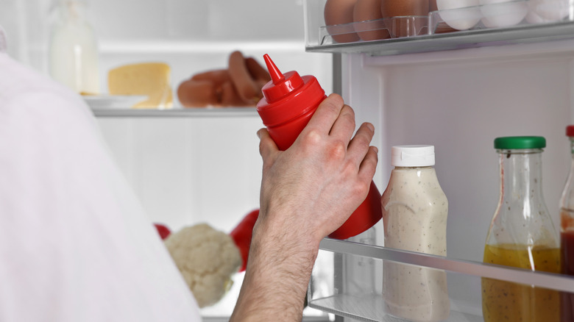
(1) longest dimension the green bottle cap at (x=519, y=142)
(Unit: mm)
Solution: 42 millimeters.
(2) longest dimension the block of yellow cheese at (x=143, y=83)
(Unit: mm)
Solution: 101 millimeters.
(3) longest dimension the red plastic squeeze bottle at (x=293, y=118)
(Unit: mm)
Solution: 182 millimeters.
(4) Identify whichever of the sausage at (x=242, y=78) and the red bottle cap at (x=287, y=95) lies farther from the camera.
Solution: The sausage.
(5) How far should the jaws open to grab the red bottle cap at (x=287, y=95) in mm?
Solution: 60 millimeters.
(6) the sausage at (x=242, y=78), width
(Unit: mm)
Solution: 29 millimeters.
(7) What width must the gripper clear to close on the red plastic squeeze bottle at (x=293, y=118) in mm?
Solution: 63 millimeters.
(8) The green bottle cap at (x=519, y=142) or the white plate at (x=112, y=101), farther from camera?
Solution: The white plate.
